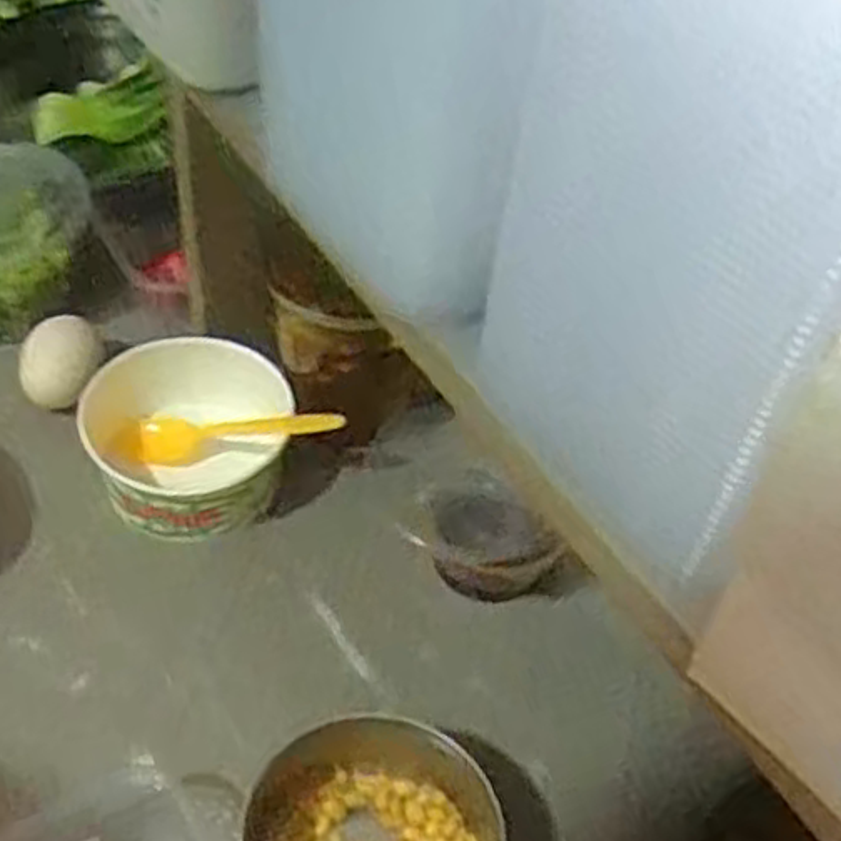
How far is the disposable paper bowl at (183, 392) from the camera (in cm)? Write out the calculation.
Endpoints: (75, 410), (294, 410)
Actual size ≈ 11.1 cm
Apparent size = 294 − 75 = 219 px
Focal length ≈ 1070 px
Distance = focal length × actual size ÷ apparent size = 1070 × 11.1 ÷ 219 = 54.2 cm
